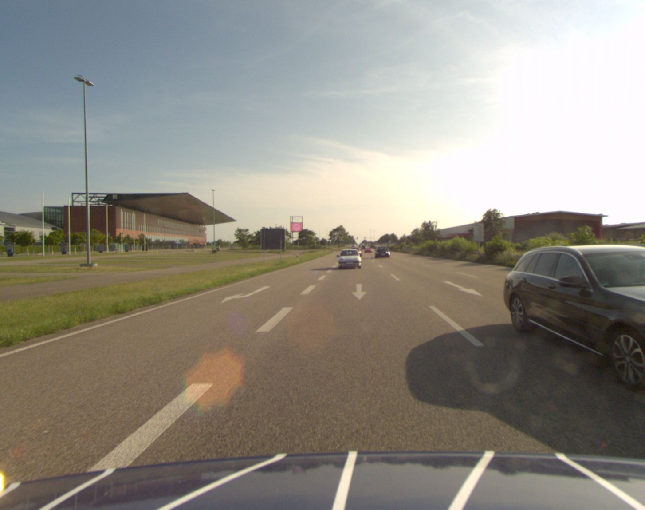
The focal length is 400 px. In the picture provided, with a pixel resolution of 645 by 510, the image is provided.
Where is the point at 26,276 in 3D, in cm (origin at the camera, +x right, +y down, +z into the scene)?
(-2407, 173, 3541)

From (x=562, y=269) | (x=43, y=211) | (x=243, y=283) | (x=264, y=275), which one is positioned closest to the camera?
(x=562, y=269)

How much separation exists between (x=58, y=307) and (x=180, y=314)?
4.63 meters

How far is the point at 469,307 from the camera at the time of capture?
10118 millimetres

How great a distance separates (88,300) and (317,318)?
9.98 m

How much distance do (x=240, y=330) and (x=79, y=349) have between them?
2.83m

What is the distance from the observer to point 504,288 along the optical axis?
7066 millimetres

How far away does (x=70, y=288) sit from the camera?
1074 inches

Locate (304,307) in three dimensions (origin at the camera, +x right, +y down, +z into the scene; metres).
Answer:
(-0.44, 1.47, 11.52)

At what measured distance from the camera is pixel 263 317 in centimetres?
997

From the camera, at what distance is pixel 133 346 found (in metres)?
7.61

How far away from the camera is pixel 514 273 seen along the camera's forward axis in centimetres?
756

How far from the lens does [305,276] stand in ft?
77.2

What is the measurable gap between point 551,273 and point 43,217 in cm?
9046

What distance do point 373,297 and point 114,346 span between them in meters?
7.56

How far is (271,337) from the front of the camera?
307 inches

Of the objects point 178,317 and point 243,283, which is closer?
point 178,317

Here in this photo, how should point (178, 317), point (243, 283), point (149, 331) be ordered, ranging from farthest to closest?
point (243, 283) > point (178, 317) > point (149, 331)

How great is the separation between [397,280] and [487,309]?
403 inches

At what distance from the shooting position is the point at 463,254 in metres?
36.1

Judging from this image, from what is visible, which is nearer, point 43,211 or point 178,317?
point 178,317

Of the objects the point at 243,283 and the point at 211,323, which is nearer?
the point at 211,323

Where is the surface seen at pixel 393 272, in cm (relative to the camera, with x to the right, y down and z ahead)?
(442, 103, 2400)
